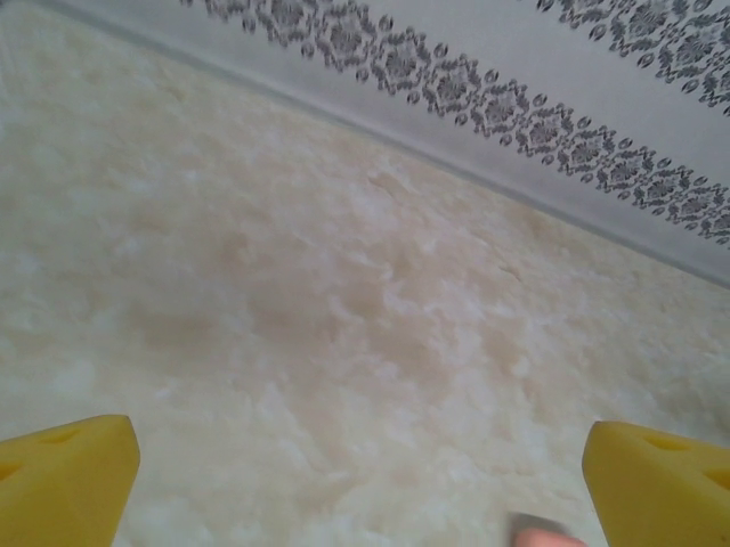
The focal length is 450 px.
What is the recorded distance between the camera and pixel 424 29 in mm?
421

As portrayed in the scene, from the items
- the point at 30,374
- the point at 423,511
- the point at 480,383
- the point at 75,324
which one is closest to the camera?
the point at 30,374

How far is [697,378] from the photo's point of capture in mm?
488

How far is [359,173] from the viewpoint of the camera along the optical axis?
0.444 meters

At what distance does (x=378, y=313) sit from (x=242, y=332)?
0.110 metres

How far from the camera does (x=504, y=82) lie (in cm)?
45.6

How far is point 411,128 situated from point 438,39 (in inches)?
3.96

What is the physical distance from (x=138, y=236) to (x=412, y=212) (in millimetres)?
248

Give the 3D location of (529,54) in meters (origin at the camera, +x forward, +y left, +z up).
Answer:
(0.431, -0.167, 0.217)

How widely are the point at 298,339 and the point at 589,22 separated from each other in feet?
1.258

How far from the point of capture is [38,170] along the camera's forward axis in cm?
31.2

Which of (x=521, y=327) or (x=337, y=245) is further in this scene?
(x=521, y=327)

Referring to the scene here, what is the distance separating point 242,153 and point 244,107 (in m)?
0.061

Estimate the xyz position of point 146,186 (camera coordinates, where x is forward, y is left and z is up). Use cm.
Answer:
(34.1, 16.1, 7.0)

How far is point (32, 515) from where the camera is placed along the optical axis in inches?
2.53

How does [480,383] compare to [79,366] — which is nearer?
[79,366]

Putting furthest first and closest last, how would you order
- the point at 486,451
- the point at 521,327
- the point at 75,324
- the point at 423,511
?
the point at 521,327 → the point at 486,451 → the point at 423,511 → the point at 75,324

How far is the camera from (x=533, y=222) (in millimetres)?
520

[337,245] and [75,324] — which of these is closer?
[75,324]

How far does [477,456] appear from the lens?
330 mm

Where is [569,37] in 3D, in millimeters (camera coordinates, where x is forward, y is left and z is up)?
(416, -199, 225)

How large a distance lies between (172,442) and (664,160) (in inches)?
22.59

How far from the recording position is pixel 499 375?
379mm
